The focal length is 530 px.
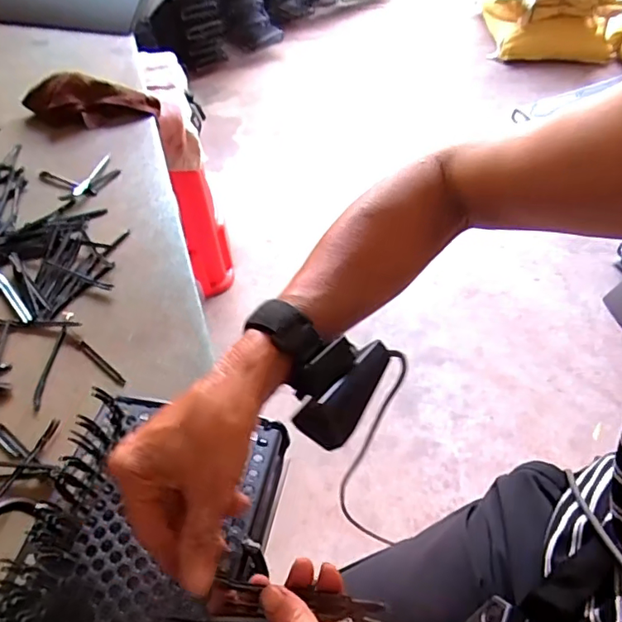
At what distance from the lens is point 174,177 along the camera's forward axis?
1066mm

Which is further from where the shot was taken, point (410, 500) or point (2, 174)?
point (410, 500)

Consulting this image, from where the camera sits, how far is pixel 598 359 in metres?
1.210

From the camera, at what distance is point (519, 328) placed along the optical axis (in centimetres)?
125.8

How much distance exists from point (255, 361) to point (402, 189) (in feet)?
0.499

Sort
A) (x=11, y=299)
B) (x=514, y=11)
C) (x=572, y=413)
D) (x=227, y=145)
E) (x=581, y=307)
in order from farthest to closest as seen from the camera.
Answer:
(x=514, y=11) → (x=227, y=145) → (x=581, y=307) → (x=572, y=413) → (x=11, y=299)

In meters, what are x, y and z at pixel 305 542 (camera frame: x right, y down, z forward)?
(-0.010, 0.417, 0.950)

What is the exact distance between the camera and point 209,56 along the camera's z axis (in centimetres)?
174.4

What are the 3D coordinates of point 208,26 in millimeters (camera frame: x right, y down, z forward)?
(-325, -905, 1678)

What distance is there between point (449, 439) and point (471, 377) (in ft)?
0.556

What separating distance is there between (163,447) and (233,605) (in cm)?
9.9

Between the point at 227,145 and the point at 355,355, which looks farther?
the point at 227,145

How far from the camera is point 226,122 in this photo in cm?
165.0

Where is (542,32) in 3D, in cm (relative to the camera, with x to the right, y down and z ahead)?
(86.4, -104.0, 196.7)

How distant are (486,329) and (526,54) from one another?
4.302 feet

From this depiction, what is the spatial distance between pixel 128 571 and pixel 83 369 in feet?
0.792

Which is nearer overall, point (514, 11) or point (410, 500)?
point (410, 500)

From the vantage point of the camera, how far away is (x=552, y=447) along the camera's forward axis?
1108mm

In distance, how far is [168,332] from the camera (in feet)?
1.803

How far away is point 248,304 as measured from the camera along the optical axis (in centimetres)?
128.9

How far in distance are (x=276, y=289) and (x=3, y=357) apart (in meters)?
0.846

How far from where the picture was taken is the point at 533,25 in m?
1.940

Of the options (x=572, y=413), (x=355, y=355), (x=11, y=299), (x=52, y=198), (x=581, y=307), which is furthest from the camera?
(x=581, y=307)
